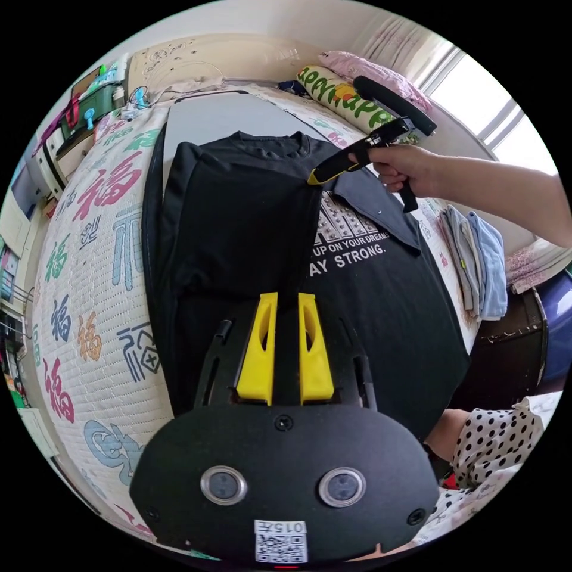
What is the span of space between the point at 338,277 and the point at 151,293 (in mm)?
297

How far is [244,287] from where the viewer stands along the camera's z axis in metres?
0.228

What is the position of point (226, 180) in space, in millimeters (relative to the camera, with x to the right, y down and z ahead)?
(-127, -222, 269)

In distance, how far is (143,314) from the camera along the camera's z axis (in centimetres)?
18.8

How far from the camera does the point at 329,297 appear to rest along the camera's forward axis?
254 mm

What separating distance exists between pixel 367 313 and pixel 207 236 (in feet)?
0.960

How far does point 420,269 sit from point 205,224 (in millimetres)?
501

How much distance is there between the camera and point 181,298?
0.205 m

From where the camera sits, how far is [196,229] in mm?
230

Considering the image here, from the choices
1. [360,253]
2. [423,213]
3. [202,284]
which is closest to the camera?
[202,284]

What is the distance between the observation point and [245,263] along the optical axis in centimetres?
23.9

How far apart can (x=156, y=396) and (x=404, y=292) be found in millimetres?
485

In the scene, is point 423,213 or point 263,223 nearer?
point 263,223

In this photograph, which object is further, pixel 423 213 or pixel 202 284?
pixel 423 213

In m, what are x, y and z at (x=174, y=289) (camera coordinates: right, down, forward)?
(-0.164, -0.005, 0.202)

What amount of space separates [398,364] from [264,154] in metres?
0.557

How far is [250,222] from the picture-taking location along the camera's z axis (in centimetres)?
25.7

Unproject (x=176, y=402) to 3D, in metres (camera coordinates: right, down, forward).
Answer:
(-0.159, 0.153, 0.169)

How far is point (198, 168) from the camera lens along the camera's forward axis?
264mm

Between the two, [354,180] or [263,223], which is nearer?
[263,223]

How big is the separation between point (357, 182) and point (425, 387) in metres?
0.540

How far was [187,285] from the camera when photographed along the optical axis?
20.9cm

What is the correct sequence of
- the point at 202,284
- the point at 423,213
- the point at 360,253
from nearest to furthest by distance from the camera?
the point at 202,284
the point at 360,253
the point at 423,213
